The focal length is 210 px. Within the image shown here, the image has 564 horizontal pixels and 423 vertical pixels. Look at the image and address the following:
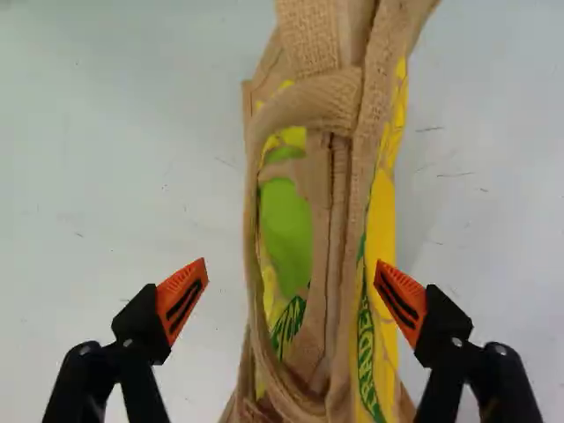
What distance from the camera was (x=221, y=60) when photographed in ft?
1.082

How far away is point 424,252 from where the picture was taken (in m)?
0.378

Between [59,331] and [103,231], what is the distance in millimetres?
282

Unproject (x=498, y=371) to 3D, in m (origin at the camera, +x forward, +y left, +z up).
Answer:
(0.089, -0.093, -0.067)

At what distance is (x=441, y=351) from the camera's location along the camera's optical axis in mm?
102

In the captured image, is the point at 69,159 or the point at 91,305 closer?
the point at 69,159

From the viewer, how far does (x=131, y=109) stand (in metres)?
0.350

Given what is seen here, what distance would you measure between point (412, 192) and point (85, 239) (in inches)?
24.09

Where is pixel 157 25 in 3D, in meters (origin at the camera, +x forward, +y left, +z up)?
(0.322, 0.208, 0.308)

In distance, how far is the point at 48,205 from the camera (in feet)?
1.283

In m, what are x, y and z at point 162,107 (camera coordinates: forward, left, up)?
(0.347, 0.210, 0.188)

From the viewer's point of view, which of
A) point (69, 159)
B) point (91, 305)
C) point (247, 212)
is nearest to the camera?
point (247, 212)

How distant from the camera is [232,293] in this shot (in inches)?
16.21

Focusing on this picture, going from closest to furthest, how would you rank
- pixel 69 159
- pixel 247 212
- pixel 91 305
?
1. pixel 247 212
2. pixel 69 159
3. pixel 91 305

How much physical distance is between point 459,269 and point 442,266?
31 millimetres

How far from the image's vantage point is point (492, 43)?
0.307 m

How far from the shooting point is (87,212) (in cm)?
39.0

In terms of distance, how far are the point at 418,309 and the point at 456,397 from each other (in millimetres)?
45

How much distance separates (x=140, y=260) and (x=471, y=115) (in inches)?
24.88

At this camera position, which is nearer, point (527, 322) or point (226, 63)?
point (226, 63)

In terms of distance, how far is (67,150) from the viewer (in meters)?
0.368

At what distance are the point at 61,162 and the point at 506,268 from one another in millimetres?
835
